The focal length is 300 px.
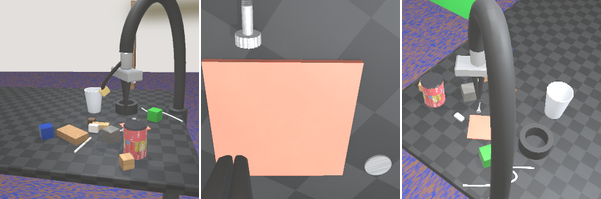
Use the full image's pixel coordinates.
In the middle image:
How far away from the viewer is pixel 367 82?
7.65 inches

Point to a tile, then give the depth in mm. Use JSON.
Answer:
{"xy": [283, 112], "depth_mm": 198}

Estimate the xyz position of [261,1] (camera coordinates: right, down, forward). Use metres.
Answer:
(-0.021, -0.053, 0.162)

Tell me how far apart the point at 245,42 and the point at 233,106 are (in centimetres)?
5.1

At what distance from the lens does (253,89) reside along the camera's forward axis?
0.611 ft

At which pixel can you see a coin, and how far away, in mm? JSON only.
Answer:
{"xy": [377, 164], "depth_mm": 233}

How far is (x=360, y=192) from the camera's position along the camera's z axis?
253 mm

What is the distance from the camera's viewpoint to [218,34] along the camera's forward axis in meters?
0.17

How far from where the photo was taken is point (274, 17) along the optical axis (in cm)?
16.7

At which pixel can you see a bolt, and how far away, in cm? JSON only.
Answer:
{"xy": [247, 33], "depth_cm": 16.0}

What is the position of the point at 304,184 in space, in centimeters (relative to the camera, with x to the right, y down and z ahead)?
(0.4, 6.9, 24.4)

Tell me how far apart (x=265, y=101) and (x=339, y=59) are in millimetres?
53

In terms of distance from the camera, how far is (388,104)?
20.5 cm

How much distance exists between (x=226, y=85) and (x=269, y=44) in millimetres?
37

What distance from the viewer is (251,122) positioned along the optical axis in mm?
200

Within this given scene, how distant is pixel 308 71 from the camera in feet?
0.60

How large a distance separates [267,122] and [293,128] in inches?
0.73
